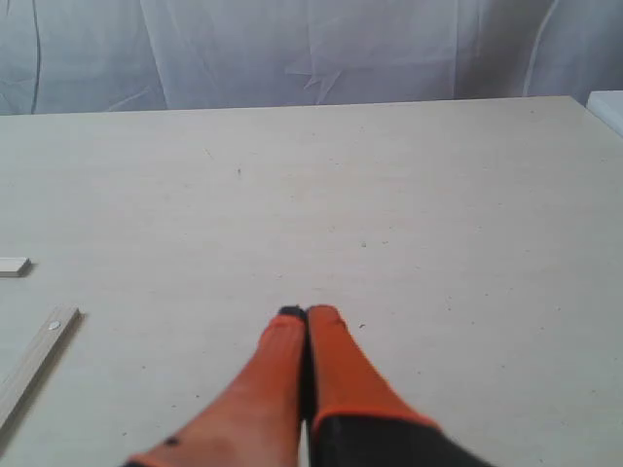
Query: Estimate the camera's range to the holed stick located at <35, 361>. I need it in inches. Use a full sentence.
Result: Relative to the camera, the holed stick located at <35, 361> sits at a depth of 12.9 in.
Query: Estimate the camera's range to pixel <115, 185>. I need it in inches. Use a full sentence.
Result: Relative to the camera, pixel <115, 185> sits at a depth of 20.2 in.
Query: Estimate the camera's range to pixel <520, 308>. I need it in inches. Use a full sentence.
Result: Relative to the camera, pixel <520, 308> sits at a depth of 13.8 in.
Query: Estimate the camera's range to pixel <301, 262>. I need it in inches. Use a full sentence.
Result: Relative to the camera, pixel <301, 262> sits at a depth of 15.7 in.
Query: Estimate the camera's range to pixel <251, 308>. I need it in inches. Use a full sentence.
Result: Relative to the camera, pixel <251, 308> sits at a depth of 14.1 in.
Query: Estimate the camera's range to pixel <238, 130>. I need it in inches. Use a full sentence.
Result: Relative to the camera, pixel <238, 130> sits at a depth of 24.1 in.
